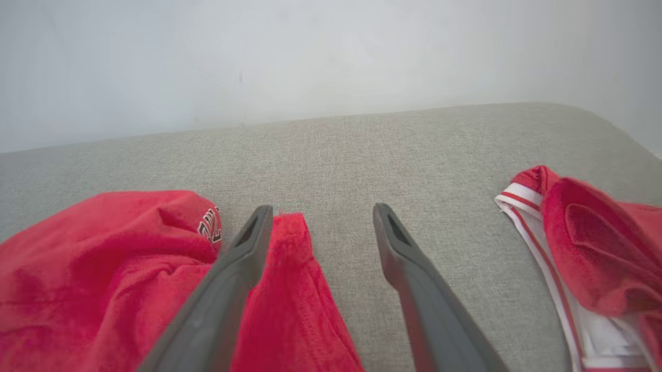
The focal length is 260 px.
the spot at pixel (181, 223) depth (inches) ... 5.8
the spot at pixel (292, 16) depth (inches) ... 14.7
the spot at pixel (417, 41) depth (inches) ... 15.8
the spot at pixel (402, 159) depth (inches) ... 9.7
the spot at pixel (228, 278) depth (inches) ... 2.9
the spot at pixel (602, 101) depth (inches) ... 18.8
